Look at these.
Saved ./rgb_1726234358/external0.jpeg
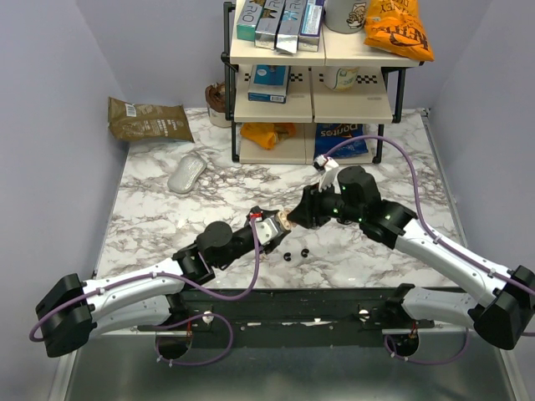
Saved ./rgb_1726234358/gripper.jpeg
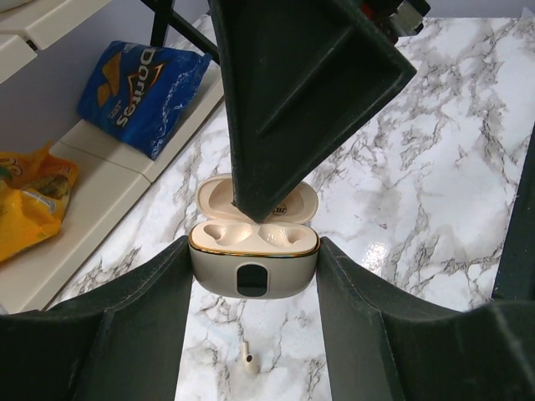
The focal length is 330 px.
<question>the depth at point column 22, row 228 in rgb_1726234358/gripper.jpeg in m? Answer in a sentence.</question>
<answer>I'd say 0.384 m.</answer>
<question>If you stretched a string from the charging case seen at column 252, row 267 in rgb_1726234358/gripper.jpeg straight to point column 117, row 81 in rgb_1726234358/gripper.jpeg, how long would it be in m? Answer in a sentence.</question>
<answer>They're about 0.561 m apart.</answer>
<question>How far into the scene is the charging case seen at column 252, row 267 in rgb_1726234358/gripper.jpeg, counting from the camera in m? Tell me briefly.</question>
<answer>Around 0.126 m.</answer>
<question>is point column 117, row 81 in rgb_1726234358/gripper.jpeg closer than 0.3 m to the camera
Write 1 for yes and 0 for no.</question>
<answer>0</answer>
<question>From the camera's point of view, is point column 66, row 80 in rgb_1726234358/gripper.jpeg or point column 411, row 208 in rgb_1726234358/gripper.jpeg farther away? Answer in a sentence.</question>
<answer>The more distant is point column 66, row 80 in rgb_1726234358/gripper.jpeg.</answer>
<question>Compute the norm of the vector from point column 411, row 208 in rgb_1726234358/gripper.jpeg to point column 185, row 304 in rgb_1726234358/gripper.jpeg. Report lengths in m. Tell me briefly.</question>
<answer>About 0.296 m, straight-line.</answer>
